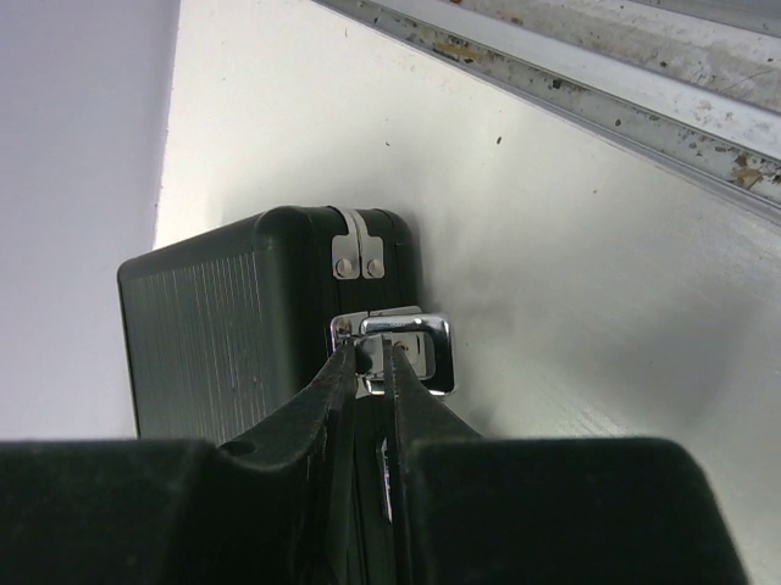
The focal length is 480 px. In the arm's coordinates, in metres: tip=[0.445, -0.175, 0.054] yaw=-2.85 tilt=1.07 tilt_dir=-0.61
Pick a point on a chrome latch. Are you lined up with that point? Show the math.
Chrome latch: pixel (421, 334)
Where the gripper would land if lowered straight down: (383, 356)
Gap right in the picture ≈ 0.004 m
Gap up in the picture ≈ 0.006 m
Picture right, in the arm's axes = (cos(yaw), sin(yaw)) = (cos(-2.85), sin(-2.85)) = (-0.958, -0.287)
Picture up, in the arm's axes = (-sin(yaw), cos(yaw)) = (0.287, -0.958)
Move = gap right · picture right + gap up · picture up = 0.004 · (-0.958, -0.287) + 0.006 · (0.287, -0.958) = (-0.002, -0.007) m
Target = tip + move = (0.445, -0.175) + (-0.002, -0.007) = (0.443, -0.182) m
Distance to move = √((-0.002)² + (-0.007)²) = 0.007 m
Lined up (within 0.02 m)? 0.007 < 0.02, so yes
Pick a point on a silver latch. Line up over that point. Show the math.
Silver latch: pixel (356, 252)
Where the gripper would land if lowered straight down: (383, 356)
Gap right in the picture ≈ -0.016 m
Gap up in the picture ≈ 0.033 m
Picture right, in the arm's axes = (cos(yaw), sin(yaw)) = (cos(-2.85), sin(-2.85)) = (-0.958, -0.287)
Picture up, in the arm's axes = (-sin(yaw), cos(yaw)) = (0.287, -0.958)
Move = gap right · picture right + gap up · picture up = -0.016 · (-0.958, -0.287) + 0.033 · (0.287, -0.958) = (0.025, -0.027) m
Target = tip + move = (0.445, -0.175) + (0.025, -0.027) = (0.470, -0.202) m
Distance to move = √(0.025² + (-0.027)²) = 0.037 m
Lined up to begin with (within 0.02 m)? 0.037 ≥ 0.02, so no
